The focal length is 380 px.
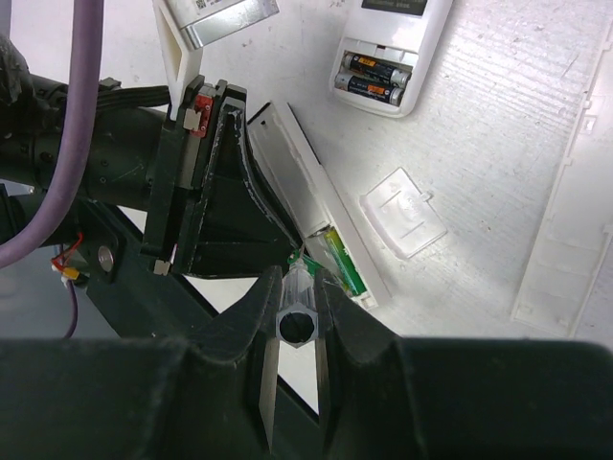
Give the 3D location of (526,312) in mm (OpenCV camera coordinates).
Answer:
(119, 45, 199)

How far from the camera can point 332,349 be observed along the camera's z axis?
0.243ft

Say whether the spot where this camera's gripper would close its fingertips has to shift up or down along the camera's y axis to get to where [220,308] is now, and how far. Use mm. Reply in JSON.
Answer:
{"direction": "down", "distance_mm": 54}

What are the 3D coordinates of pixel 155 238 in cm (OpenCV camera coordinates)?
(-7.7, 0.5, 19.4)

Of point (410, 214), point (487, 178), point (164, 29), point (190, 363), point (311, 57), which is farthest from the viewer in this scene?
point (311, 57)

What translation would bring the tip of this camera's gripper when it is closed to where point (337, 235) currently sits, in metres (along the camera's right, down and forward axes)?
(0.025, -0.014, 0.098)

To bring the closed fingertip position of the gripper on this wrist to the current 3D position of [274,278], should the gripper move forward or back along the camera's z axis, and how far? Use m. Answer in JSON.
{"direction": "back", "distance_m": 0.021}

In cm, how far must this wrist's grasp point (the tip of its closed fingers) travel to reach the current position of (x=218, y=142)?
7.8

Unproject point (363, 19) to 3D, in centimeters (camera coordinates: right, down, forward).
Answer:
(3.3, -11.7, 20.9)

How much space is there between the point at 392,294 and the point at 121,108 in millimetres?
189

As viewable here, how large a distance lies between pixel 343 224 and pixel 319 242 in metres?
0.020

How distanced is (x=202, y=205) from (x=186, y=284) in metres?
0.194

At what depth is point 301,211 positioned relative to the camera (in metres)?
0.263

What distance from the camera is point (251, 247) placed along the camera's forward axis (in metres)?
0.226

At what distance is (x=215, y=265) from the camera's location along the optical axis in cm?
22.1

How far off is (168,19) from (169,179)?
2.73 inches

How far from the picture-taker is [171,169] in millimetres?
181

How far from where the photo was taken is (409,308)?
0.782 ft

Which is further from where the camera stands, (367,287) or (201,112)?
(367,287)

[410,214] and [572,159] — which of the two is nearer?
[572,159]

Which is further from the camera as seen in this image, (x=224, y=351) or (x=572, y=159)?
(x=572, y=159)

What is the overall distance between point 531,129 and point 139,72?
336mm

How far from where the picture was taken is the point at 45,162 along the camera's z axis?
0.177 meters

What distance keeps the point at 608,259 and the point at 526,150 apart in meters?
0.064

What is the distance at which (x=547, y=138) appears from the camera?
0.603 ft

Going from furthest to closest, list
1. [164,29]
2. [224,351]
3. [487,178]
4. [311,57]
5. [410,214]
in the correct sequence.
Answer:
[311,57] > [410,214] > [487,178] > [164,29] > [224,351]

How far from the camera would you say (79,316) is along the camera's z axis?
0.508m
